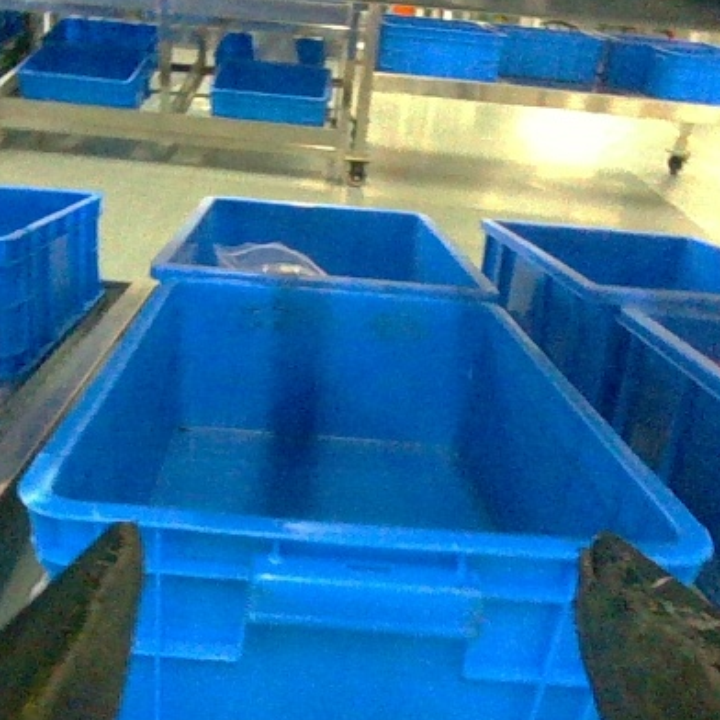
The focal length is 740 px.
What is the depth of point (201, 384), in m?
0.74
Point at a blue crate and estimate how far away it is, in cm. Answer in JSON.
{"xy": [357, 465], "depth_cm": 71.7}
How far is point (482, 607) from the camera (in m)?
0.32
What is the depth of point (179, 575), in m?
0.33
